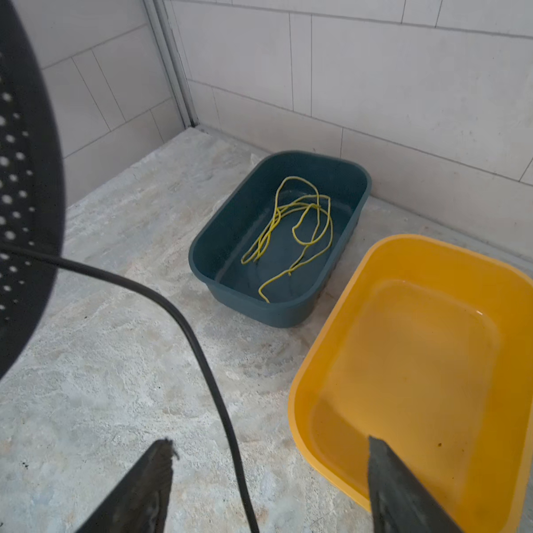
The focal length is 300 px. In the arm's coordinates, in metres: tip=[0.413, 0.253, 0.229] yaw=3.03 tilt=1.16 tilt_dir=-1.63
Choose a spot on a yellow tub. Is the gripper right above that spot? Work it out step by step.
Yellow tub: pixel (423, 371)
Where the gripper would land: (293, 517)
Gap right in the picture ≈ 0.140 m
Gap up in the picture ≈ 0.110 m
Picture right, in the arm's axes = (cos(yaw), sin(yaw)) = (cos(3.03), sin(3.03)) = (-0.994, 0.111)
Picture up, in the arm's axes = (-sin(yaw), cos(yaw)) = (-0.111, -0.994)
Move = gap right × picture right + gap up × picture up = 0.140 × (-0.994, 0.111) + 0.110 × (-0.111, -0.994) = (-0.151, -0.094) m
New position = tip + move = (0.413, 0.253) + (-0.151, -0.094) = (0.262, 0.159) m
Distance to move = √((-0.151)² + (-0.094)²) = 0.178 m
Lined up (within 0.02 m)? 0.178 ≥ 0.02, so no
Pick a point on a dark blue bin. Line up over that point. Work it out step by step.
Dark blue bin: pixel (216, 258)
Where the gripper would land: (293, 517)
Gap right in the picture ≈ -0.086 m
Gap up in the picture ≈ 0.262 m
Picture right, in the arm's axes = (cos(yaw), sin(yaw)) = (cos(3.03), sin(3.03)) = (-0.994, 0.111)
Picture up, in the arm's axes = (-sin(yaw), cos(yaw)) = (-0.111, -0.994)
Move = gap right × picture right + gap up × picture up = -0.086 × (-0.994, 0.111) + 0.262 × (-0.111, -0.994) = (0.056, -0.270) m
New position = tip + move = (0.413, 0.253) + (0.056, -0.270) = (0.469, -0.017) m
Distance to move = √(0.056² + (-0.270)²) = 0.276 m
Lined up before moving (within 0.02 m)? 0.276 ≥ 0.02, so no
